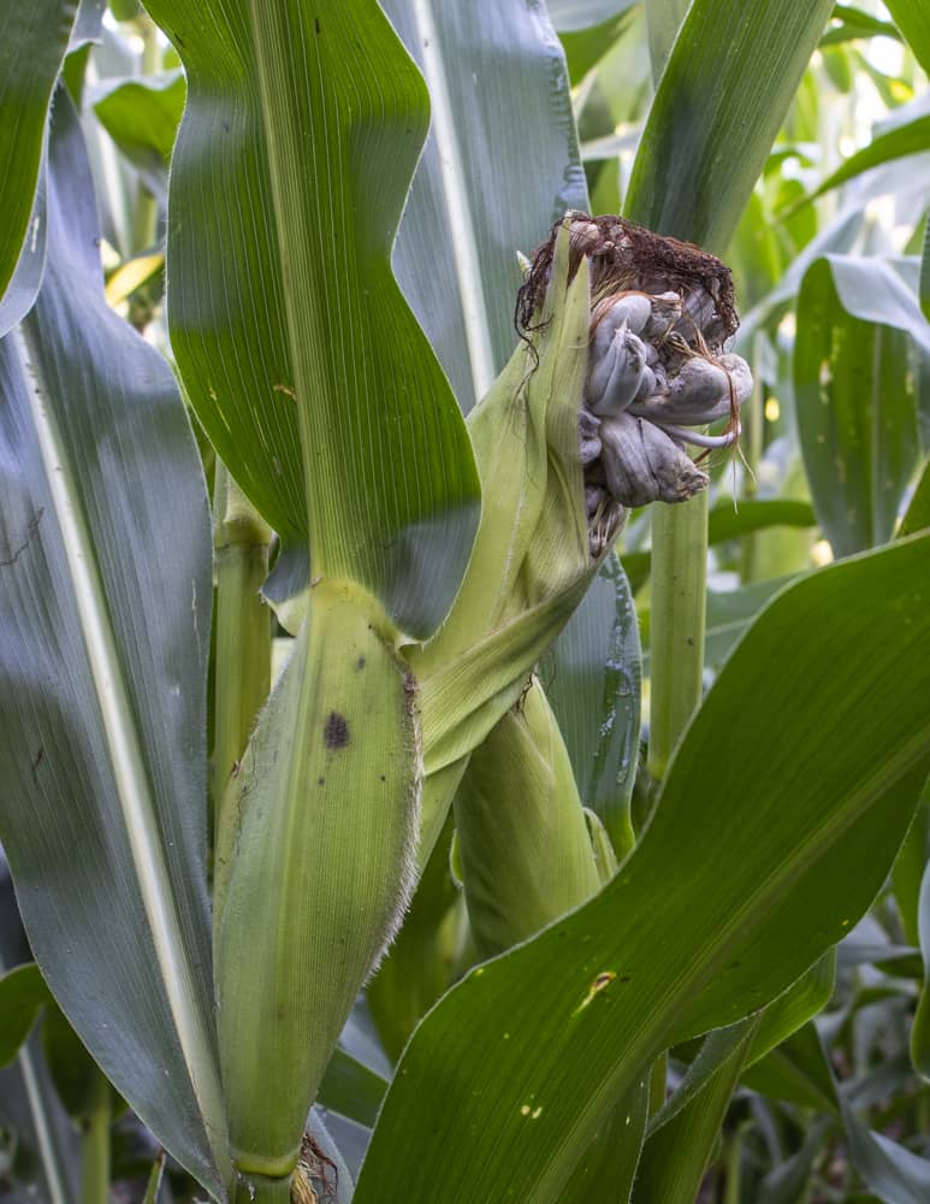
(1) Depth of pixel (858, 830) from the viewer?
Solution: I'd estimate 61.6 cm.
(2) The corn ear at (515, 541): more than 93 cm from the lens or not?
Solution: Nope.
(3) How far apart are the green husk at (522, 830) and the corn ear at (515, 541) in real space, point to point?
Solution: It's about 10.7 cm.
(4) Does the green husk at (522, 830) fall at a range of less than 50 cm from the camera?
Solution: Nope.
